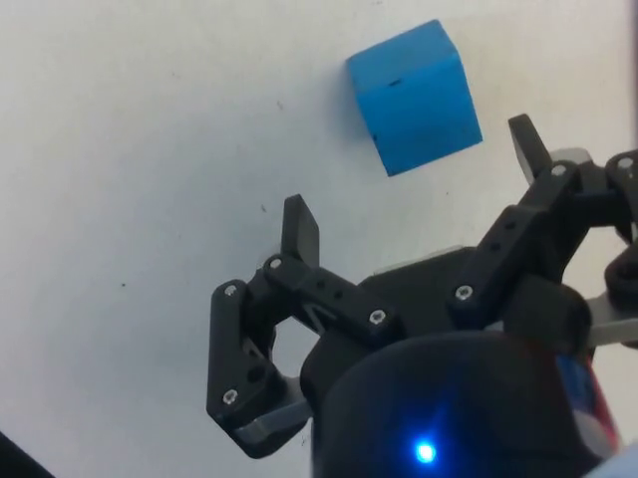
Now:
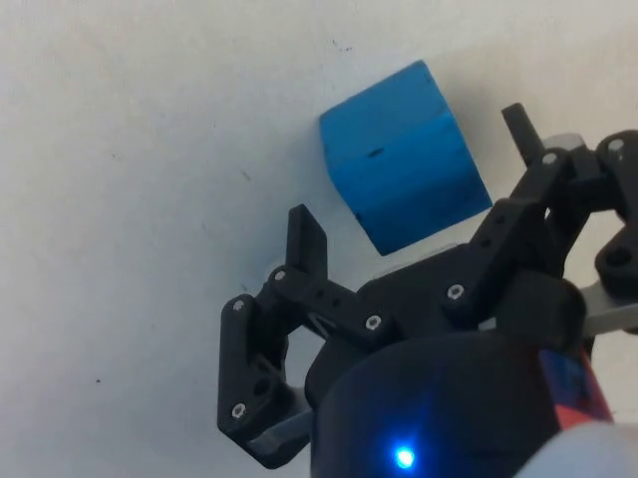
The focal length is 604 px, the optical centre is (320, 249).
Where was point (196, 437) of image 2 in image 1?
[201, 349]
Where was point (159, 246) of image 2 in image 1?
[197, 161]
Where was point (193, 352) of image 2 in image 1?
[211, 264]
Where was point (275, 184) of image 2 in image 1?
[303, 115]
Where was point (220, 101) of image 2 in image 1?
[268, 35]
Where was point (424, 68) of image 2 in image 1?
[438, 25]
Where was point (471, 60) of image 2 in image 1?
[476, 24]
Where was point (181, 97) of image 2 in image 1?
[237, 28]
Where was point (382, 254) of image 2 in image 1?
[389, 175]
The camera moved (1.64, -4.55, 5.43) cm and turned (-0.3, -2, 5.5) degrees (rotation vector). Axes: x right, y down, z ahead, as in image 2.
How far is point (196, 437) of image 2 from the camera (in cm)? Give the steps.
Match in image 1: (201, 349)
Lens distortion: small
Corrected for the turn = (201, 349) rotated by (0.3, 2, -5.5) degrees = (233, 355)
Disparity in y = 355 - 437 = -82 px
Pixels from centre = 355 - 249 = 106 px
Depth = (focal length · move down - pixels from centre · move ahead) / disparity = (604 · (-4.55) - 106 · 5.43) / (-82) = (-2748.2 - 575.58) / (-82) = -3323.78 / (-82) = 40.5 cm
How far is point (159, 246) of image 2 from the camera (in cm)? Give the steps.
Match in image 1: (197, 161)
Lens distortion: small
Corrected for the turn = (197, 161) rotated by (0.3, 2, -5.5) degrees = (211, 169)
Disparity in y = 169 - 246 = -77 px
Pixels from centre = 169 - 249 = -80 px
Depth = (focal length · move down - pixels from centre · move ahead) / disparity = (604 · (-4.55) - (-80) · 5.43) / (-77) = (-2748.2 - (-434.4)) / (-77) = -2313.8 / (-77) = 30.0 cm
